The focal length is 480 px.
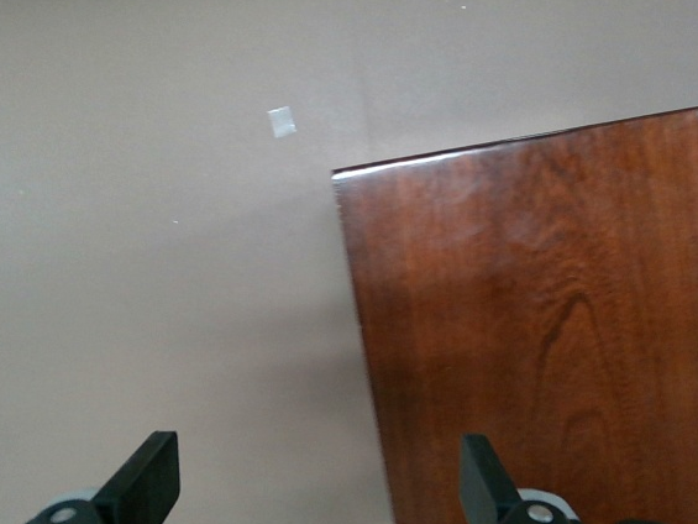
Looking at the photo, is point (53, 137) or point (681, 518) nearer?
point (681, 518)

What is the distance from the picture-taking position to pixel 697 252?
32.9cm

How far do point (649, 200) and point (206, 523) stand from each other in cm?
59.8

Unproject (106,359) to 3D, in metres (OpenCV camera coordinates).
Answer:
(-0.291, 0.117, 0.571)

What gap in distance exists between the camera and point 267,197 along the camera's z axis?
1.775 feet

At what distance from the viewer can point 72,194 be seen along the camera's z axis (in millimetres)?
548

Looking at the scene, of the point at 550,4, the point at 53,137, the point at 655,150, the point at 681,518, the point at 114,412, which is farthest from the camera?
the point at 114,412

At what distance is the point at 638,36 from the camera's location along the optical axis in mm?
507

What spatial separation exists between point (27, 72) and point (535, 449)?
63.3cm

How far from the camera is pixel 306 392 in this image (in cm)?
56.8

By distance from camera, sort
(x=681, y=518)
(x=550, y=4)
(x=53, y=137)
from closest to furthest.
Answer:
(x=681, y=518), (x=550, y=4), (x=53, y=137)

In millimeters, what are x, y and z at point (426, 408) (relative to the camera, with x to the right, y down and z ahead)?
(57, 108, 349)

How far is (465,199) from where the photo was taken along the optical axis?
0.330 meters

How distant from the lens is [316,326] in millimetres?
558

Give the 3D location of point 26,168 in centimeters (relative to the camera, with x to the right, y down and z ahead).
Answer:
(-36.9, -10.7, 54.5)

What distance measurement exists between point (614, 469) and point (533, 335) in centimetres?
12.3

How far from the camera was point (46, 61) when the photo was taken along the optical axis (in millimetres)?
529

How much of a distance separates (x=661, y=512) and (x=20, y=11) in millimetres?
773

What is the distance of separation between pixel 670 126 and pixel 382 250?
0.211m

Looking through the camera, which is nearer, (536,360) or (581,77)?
(536,360)

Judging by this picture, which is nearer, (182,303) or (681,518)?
(681,518)

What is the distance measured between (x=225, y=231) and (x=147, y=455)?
43.3cm

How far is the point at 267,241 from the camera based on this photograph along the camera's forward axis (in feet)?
1.796
